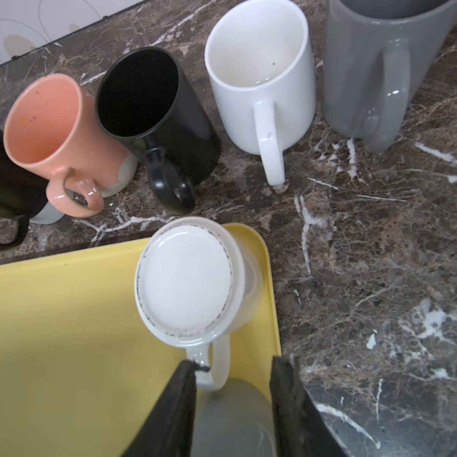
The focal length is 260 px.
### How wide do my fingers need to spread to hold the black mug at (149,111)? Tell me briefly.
Close to 68 mm.

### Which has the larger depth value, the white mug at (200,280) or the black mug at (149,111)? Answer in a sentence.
The farther one is the black mug.

